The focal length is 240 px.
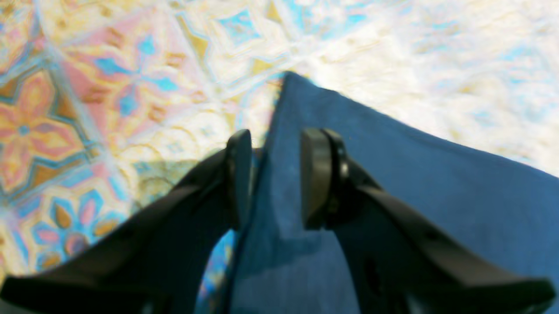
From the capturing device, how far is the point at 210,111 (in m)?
0.195

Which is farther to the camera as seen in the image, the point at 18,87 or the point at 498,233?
the point at 498,233

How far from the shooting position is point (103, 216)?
177mm

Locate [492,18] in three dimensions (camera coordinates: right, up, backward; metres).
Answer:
(0.227, 0.153, -0.253)

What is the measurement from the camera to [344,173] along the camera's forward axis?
3.41 inches

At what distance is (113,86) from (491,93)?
35.2cm

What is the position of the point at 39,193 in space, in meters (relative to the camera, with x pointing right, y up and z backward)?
(-0.181, -0.026, -0.173)

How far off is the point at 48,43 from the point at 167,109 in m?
0.105

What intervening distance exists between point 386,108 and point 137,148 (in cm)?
21.6

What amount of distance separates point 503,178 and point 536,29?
0.183 metres

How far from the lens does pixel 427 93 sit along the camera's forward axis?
228mm

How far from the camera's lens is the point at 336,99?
0.213 meters

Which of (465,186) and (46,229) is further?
(465,186)

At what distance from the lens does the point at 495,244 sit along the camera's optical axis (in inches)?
8.89

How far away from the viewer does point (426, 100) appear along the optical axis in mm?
227

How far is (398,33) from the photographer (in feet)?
0.755

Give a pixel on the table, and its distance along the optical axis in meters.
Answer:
(109, 87), 0.185 meters
